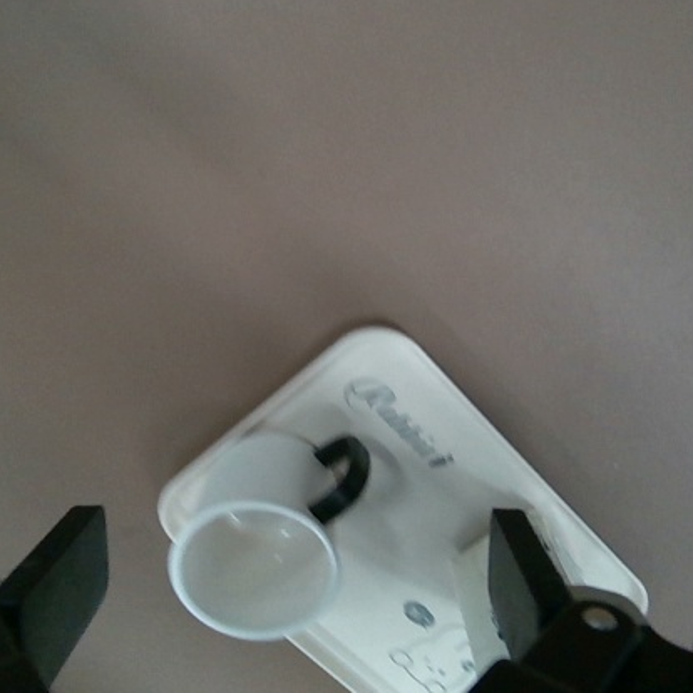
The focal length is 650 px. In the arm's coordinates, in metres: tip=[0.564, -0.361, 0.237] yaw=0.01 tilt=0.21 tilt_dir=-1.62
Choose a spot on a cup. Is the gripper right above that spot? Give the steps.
Cup: at (253, 563)
Where the gripper would land: (325, 280)
Offset right in the picture ~ -0.051 m
Offset up in the picture ~ -0.182 m
Picture right, in the arm's axes = (cos(yaw), sin(yaw)) = (cos(0.01), sin(0.01)) = (1.000, 0.010)
Picture up, in the arm's axes = (-sin(yaw), cos(yaw)) = (-0.010, 1.000)
Move = offset right * picture right + offset up * picture up = -0.051 * (1.000, 0.010) + (-0.182) * (-0.010, 1.000) = (-0.049, -0.183) m
Goal = tip + move = (0.564, -0.361) + (-0.049, -0.183) = (0.515, -0.544) m
Distance to move = sqrt((-0.049)**2 + (-0.183)**2) = 0.189 m
Lined up (within 0.02 m)? 0.189 >= 0.02, so no
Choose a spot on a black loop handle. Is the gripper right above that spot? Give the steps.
Black loop handle: at (345, 449)
Where the gripper would land: (325, 280)
Offset right in the picture ~ 0.011 m
Offset up in the picture ~ -0.105 m
Picture right, in the arm's axes = (cos(yaw), sin(yaw)) = (cos(0.01), sin(0.01)) = (1.000, 0.010)
Picture up, in the arm's axes = (-sin(yaw), cos(yaw)) = (-0.010, 1.000)
Move = offset right * picture right + offset up * picture up = 0.011 * (1.000, 0.010) + (-0.105) * (-0.010, 1.000) = (0.012, -0.105) m
Goal = tip + move = (0.564, -0.361) + (0.012, -0.105) = (0.576, -0.466) m
Distance to move = sqrt(0.012**2 + (-0.105)**2) = 0.106 m
Lined up (within 0.02 m)? 0.106 >= 0.02, so no
